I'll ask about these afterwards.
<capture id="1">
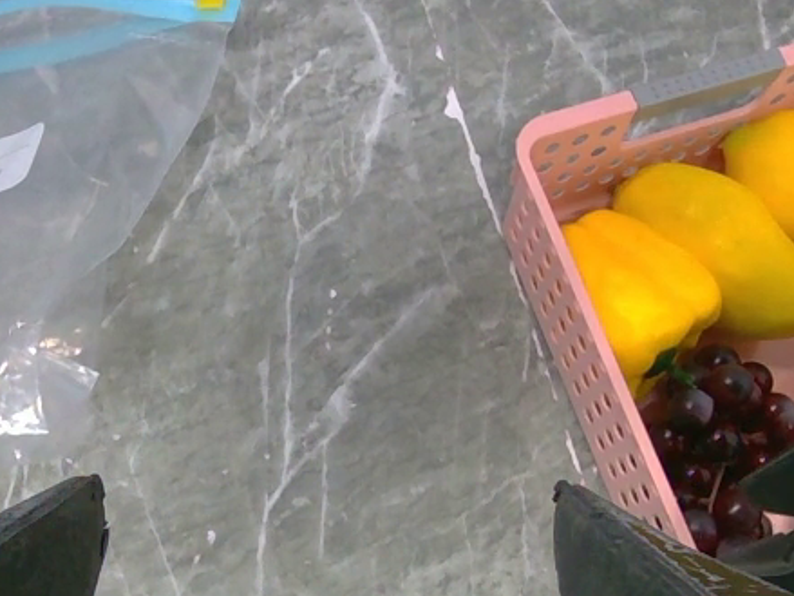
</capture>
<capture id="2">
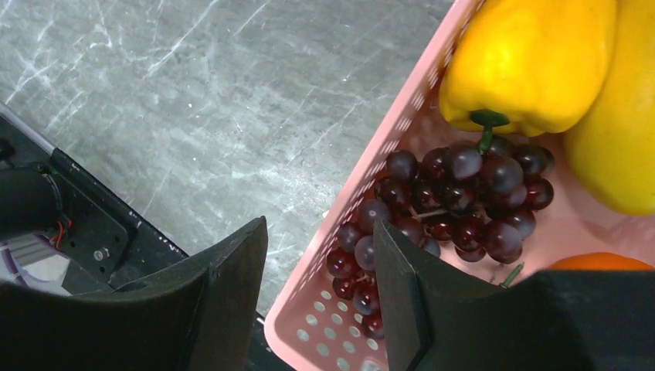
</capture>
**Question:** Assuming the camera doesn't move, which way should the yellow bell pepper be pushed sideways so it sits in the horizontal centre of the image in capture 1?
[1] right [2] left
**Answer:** [2]

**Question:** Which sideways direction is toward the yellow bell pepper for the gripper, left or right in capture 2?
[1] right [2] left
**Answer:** [1]

